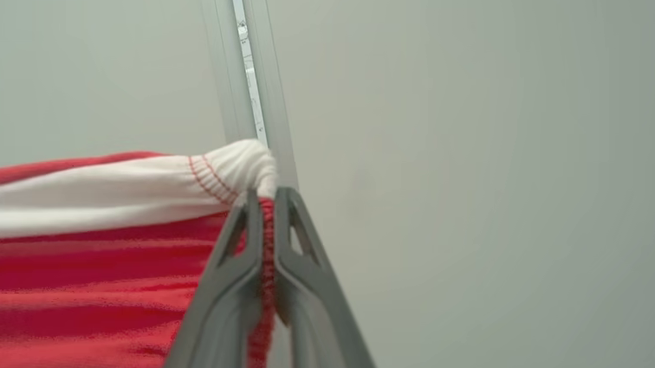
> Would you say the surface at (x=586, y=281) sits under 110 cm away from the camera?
Yep.
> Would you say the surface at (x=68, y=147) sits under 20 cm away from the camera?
Nope.
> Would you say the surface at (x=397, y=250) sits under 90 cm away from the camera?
Yep.
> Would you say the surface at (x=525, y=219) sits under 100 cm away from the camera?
Yep.
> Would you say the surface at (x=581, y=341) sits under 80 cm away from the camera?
Yep.
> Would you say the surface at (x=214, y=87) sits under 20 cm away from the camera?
Nope.
